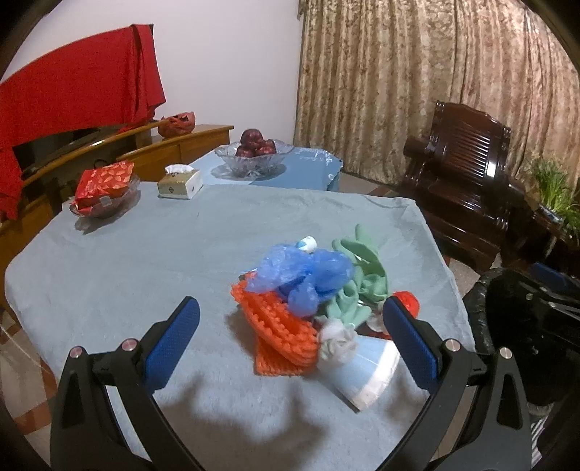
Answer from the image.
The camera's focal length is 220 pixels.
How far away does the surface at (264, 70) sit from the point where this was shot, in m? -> Roughly 1.743 metres.
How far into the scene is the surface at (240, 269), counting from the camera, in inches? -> It's about 14.1 inches away.
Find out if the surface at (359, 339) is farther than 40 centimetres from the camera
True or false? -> False
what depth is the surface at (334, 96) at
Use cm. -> The depth is 199.6 centimetres.
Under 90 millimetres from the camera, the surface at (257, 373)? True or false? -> False
